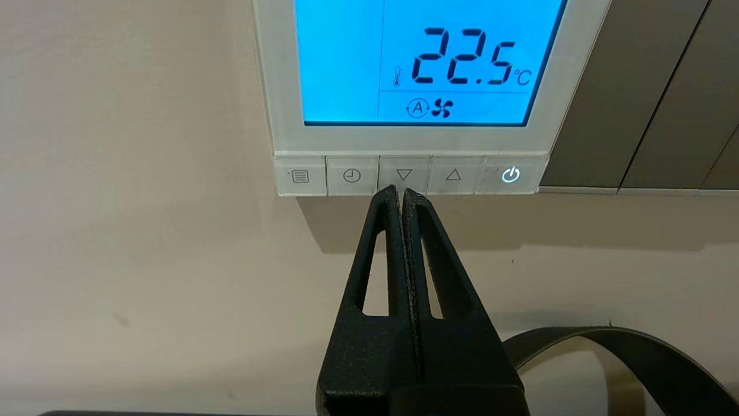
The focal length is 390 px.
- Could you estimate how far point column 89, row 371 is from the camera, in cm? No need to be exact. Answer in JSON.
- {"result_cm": 22}
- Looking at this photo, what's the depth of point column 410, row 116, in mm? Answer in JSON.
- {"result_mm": 108}
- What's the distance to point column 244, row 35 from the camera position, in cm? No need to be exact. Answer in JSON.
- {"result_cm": 11}
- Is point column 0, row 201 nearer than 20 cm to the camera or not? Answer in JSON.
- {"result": true}
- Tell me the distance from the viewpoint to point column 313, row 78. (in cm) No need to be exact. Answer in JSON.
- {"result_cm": 10}
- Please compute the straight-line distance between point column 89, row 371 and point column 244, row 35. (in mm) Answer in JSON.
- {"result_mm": 217}
